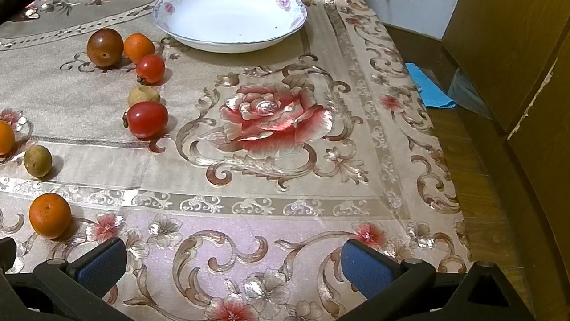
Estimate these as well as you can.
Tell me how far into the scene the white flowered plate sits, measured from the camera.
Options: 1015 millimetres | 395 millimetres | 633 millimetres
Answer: 395 millimetres
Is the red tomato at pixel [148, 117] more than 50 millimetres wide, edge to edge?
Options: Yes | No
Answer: No
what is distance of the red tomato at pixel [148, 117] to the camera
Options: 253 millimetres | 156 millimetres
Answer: 253 millimetres
